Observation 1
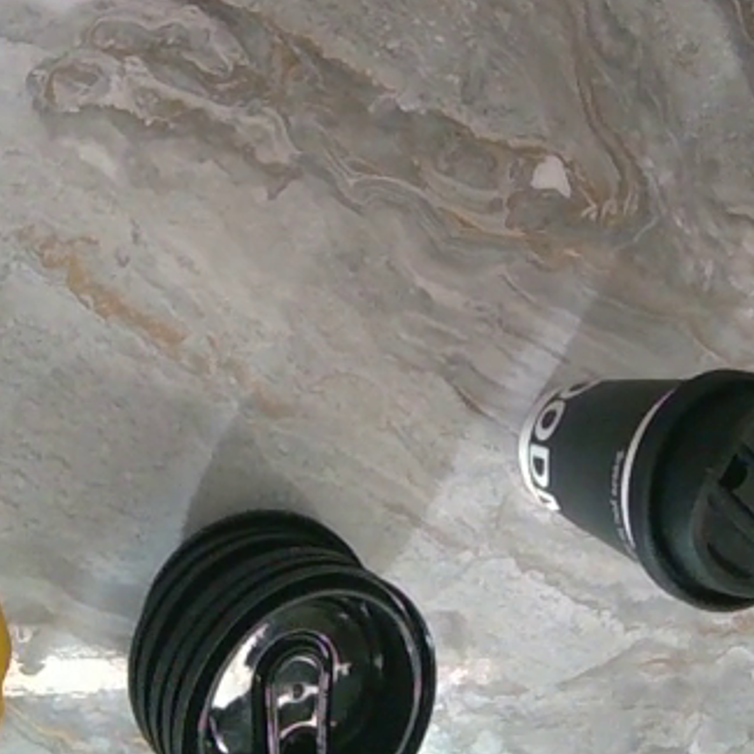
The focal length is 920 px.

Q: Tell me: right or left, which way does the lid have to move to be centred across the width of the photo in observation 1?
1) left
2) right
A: 1) left
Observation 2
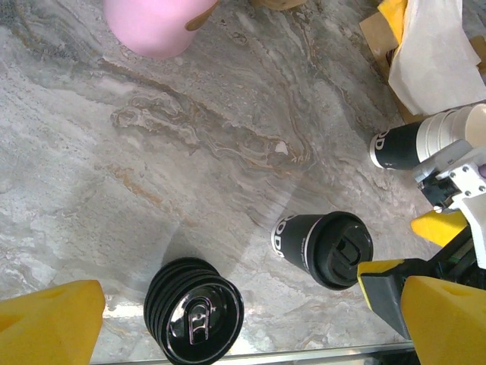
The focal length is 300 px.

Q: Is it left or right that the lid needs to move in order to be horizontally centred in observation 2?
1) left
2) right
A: 1) left
